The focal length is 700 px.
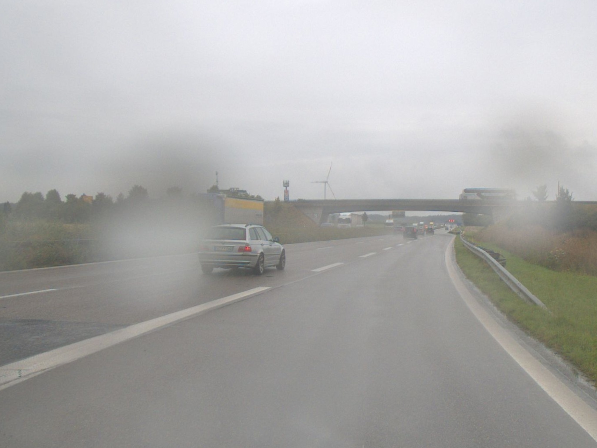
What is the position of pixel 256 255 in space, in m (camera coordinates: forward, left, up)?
(20.31, 1.20, -0.86)

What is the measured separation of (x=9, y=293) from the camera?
46.0 feet

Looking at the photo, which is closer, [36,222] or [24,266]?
[24,266]

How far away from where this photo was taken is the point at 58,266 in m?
22.7

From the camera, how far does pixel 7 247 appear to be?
20662 mm

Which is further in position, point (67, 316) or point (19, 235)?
point (19, 235)

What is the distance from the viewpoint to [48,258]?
2259 cm

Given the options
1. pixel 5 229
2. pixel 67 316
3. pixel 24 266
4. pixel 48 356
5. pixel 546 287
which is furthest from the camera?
pixel 5 229

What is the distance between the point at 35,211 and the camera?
2395 cm

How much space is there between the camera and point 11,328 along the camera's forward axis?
955 cm

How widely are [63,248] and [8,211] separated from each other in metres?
2.04

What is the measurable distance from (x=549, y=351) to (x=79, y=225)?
845 inches

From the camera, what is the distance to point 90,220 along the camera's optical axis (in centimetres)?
2723

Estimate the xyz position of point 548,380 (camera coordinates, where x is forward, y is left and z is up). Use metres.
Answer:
(7.28, -2.64, -1.57)

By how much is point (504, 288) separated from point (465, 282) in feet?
7.53

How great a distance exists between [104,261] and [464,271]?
42.2 feet

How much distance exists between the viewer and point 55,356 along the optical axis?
25.3 ft

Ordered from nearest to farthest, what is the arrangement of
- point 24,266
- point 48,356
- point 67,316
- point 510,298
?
point 48,356, point 67,316, point 510,298, point 24,266

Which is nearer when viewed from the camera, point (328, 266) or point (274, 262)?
point (274, 262)

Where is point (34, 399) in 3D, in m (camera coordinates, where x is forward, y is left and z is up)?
(5.88, 2.15, -1.37)

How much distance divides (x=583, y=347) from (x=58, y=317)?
751 cm

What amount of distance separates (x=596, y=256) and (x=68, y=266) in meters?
19.4

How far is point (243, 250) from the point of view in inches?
736
